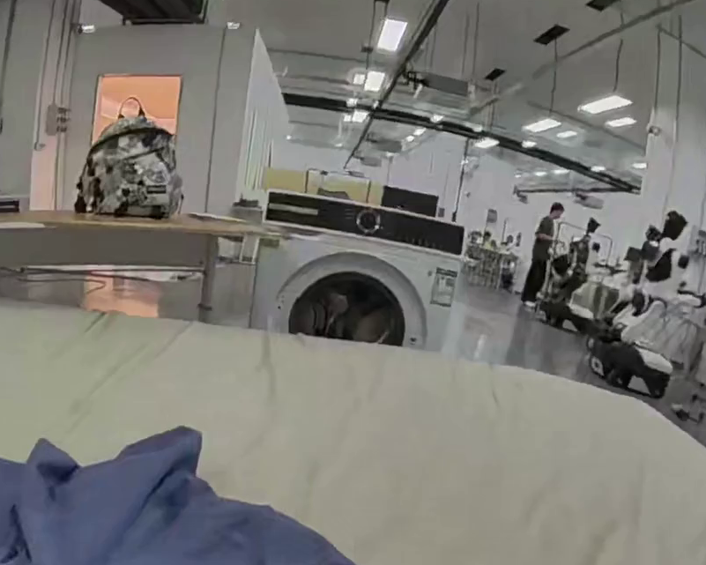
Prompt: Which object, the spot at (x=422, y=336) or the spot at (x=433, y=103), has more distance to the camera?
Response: The spot at (x=433, y=103)

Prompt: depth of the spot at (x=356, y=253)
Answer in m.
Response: Roughly 1.45 metres

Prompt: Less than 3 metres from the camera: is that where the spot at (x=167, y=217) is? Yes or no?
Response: Yes

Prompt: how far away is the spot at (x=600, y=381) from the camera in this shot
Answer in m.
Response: Roughly 4.03 metres

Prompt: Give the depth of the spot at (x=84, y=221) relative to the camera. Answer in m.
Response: Roughly 1.00 metres

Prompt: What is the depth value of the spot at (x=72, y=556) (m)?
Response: Roughly 0.25 metres

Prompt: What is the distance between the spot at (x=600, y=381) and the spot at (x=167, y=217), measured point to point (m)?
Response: Roughly 3.91 metres

